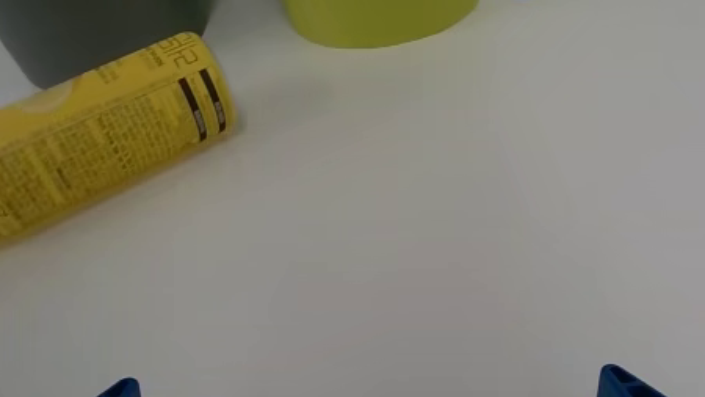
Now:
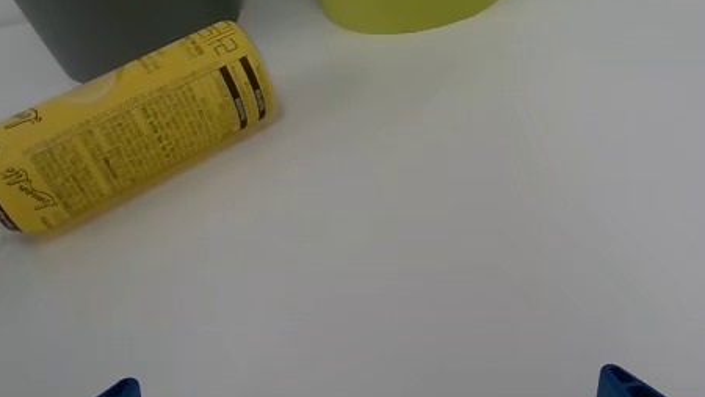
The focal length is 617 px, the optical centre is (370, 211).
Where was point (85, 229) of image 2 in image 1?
[37, 240]
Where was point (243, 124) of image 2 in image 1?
[203, 136]
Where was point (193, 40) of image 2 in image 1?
[153, 51]
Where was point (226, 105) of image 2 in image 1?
[185, 117]
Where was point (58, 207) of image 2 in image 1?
[8, 218]
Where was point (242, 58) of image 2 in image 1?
[201, 71]
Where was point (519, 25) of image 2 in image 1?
[483, 44]
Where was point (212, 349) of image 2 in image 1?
[158, 365]
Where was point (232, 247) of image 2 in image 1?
[185, 261]
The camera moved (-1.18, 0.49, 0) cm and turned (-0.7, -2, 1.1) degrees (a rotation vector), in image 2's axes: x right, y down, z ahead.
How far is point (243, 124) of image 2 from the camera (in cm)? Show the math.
Match in image 1: (203, 136)
Lens distortion: small
With the camera's turn undone = (203, 136) rotated by (0.7, 2, -1.1) degrees = (224, 132)
Shift in x = 224 - 243 = -19 px
Pixels from centre = 224 - 370 = -146 px
Depth = (focal length * move right - pixels from centre * move ahead) / shift = (617 * (-1.18) - (-146) * 0) / (-19) = (-728.06 - 0) / (-19) = -728.06 / (-19) = 38.3 cm
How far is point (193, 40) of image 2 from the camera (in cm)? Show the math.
Match in image 1: (153, 51)
Lens distortion: small
With the camera's turn undone = (153, 51) rotated by (0.7, 2, -1.1) degrees = (173, 49)
Shift in x = 173 - 193 = -20 px
Pixels from centre = 173 - 370 = -197 px
Depth = (focal length * move right - pixels from centre * move ahead) / shift = (617 * (-1.18) - (-197) * 0) / (-20) = (-728.06 - 0) / (-20) = -728.06 / (-20) = 36.4 cm
